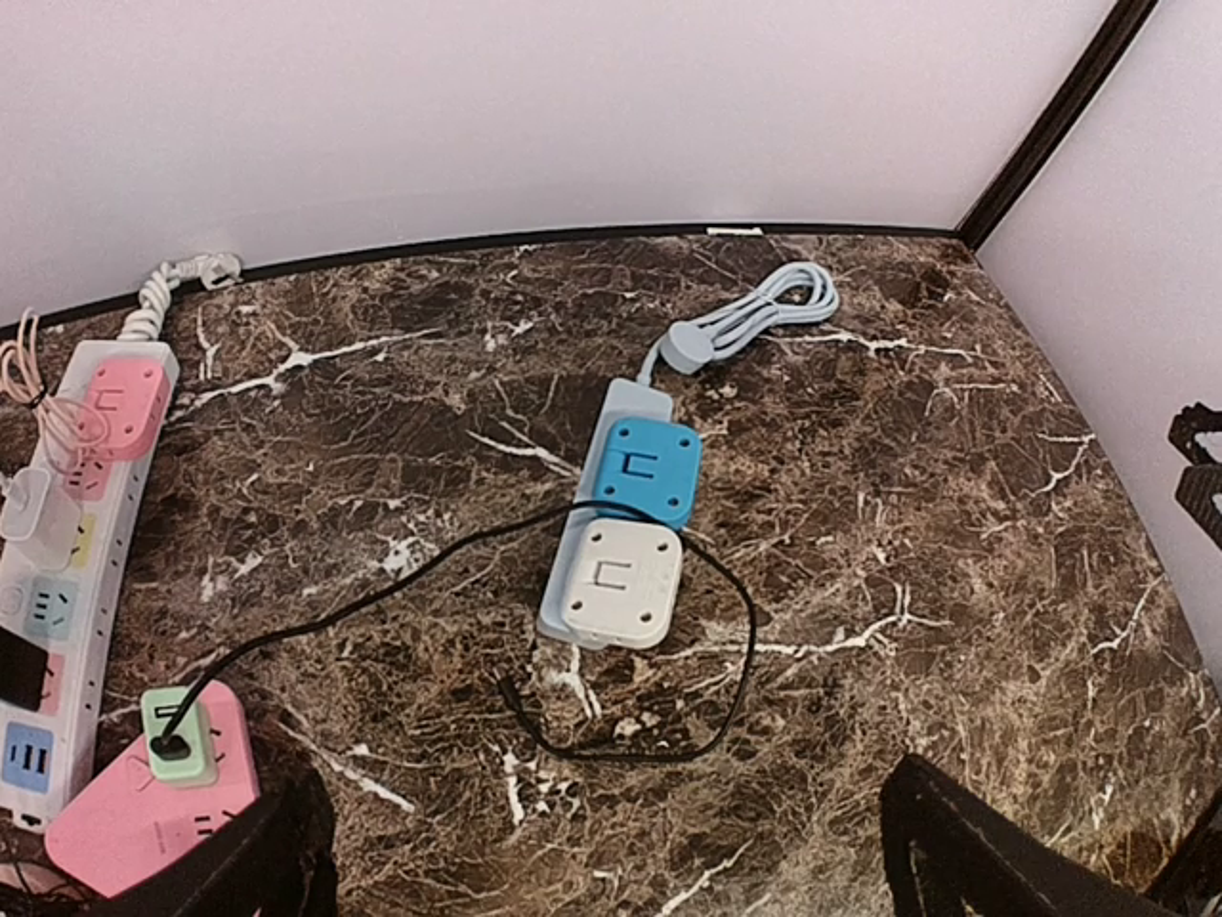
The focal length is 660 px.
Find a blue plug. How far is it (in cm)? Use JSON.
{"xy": [652, 457], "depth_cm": 37.5}
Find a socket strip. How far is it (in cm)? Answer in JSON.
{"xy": [62, 610], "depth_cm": 26.8}
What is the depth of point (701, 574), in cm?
40.0
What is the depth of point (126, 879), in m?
0.205
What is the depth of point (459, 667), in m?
0.340
